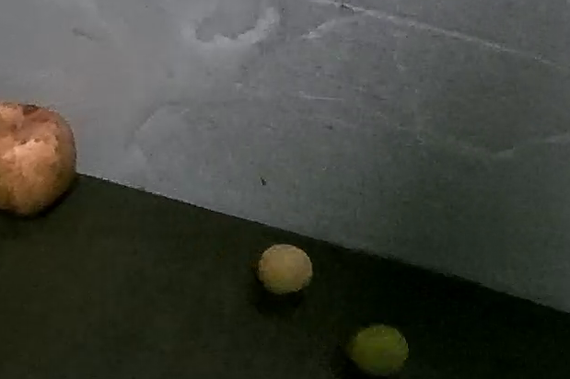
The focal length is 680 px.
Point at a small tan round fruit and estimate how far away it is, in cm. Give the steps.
Pixel: (285, 269)
Edges: (255, 270), (312, 270)
Apparent span = 312 - 255 = 57 px
Physical span ≈ 2.9 cm
Distance = focal length * physical span / apparent span = 680 * 2.9 / 57 = 34.6 cm
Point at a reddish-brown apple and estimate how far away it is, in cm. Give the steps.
Pixel: (18, 171)
Edges: (19, 103), (19, 216)
Apparent span = 216 - 103 = 113 px
Physical span ≈ 6.3 cm
Distance = focal length * physical span / apparent span = 680 * 6.3 / 113 = 37.9 cm
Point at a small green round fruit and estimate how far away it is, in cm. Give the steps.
Pixel: (379, 351)
Edges: (359, 370), (399, 330)
Apparent span = sqrt((399 - 359)^2 + (370 - 330)^2) = 57 px
Physical span ≈ 2.7 cm
Distance = focal length * physical span / apparent span = 680 * 2.7 / 57 = 32.2 cm
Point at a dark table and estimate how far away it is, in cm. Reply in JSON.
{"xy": [109, 348], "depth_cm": 31.7}
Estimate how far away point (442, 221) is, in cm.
36.8
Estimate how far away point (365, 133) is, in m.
0.352
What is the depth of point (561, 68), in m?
0.295
